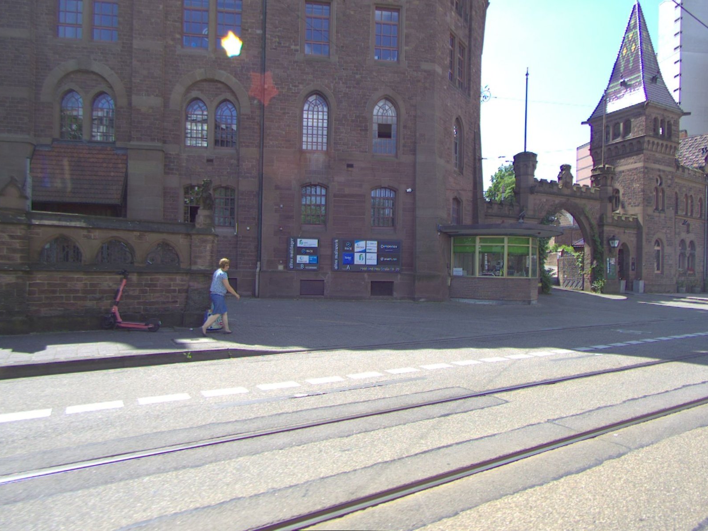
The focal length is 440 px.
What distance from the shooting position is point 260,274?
17972mm

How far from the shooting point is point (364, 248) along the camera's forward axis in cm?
1858

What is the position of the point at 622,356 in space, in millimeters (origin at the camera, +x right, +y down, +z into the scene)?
(4859, 1580, 8066)

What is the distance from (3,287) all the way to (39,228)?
4.04 feet

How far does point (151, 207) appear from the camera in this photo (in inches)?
679

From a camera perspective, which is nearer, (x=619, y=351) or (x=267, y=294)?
(x=619, y=351)

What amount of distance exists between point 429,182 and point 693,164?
27.2 meters

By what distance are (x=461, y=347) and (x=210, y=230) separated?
5.99 m

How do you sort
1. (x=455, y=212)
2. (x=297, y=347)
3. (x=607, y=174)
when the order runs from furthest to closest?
(x=607, y=174)
(x=455, y=212)
(x=297, y=347)

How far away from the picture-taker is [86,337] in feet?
25.6

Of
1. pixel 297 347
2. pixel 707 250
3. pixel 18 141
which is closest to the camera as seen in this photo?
pixel 297 347

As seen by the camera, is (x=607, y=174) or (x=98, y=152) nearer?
(x=98, y=152)

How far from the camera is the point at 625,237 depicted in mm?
28852

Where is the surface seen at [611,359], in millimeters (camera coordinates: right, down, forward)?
(4430, 1563, 7677)

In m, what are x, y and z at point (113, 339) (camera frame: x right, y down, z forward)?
(-4.35, 1.29, 7.72)

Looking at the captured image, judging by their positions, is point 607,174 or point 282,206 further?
point 607,174

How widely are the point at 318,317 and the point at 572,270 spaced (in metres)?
23.1

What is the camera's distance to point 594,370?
676 centimetres

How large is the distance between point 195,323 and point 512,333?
737cm

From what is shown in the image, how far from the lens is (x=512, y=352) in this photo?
324 inches

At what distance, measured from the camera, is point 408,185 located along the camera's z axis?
1889 cm

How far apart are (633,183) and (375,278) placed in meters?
20.4

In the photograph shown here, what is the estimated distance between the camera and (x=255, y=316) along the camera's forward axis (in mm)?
11401
